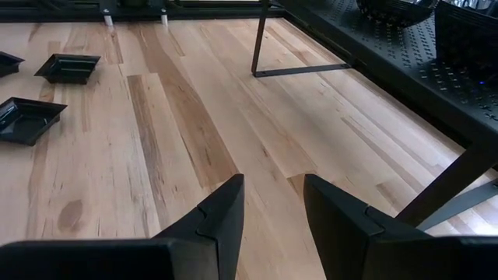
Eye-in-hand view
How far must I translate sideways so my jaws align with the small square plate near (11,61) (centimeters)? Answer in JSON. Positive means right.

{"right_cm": -34.0}

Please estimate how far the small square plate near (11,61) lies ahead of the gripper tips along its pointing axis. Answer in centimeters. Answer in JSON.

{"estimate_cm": 25.6}

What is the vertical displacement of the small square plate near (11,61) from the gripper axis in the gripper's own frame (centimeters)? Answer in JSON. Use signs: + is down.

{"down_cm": -3.9}

